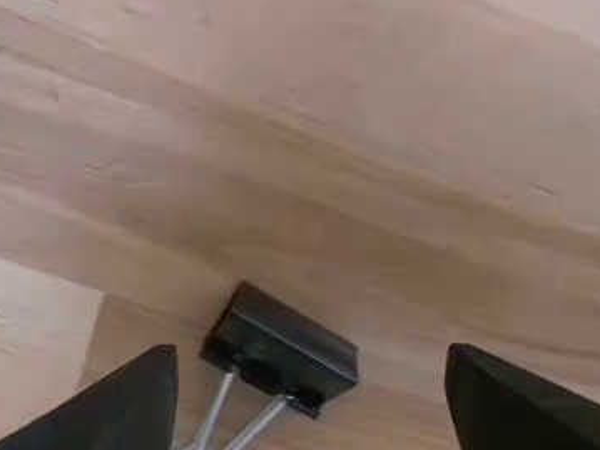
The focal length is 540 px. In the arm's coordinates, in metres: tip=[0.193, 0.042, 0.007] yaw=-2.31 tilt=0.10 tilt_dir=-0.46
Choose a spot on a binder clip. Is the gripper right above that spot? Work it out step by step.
Binder clip: pixel (281, 357)
Going straight down, the gripper lands at: (316, 326)
Error right in the image ≈ -0.008 m
Error up in the image ≈ -0.006 m
Image right, in the arm's axes = (cos(yaw), sin(yaw)) = (cos(-2.31), sin(-2.31)) = (-0.674, -0.739)
Image up, in the arm's axes = (-sin(yaw), cos(yaw)) = (0.739, -0.674)
Move = error right · image right + error up · image up = -0.008 · (-0.674, -0.739) + (-0.006) · (0.739, -0.674) = (0.001, 0.010) m
New position = tip + move = (0.193, 0.042) + (0.001, 0.010) = (0.194, 0.052) m
Distance to move = √(0.001² + 0.010²) = 0.010 m
Lined up (within 0.02 m)? 0.010 < 0.02, so yes
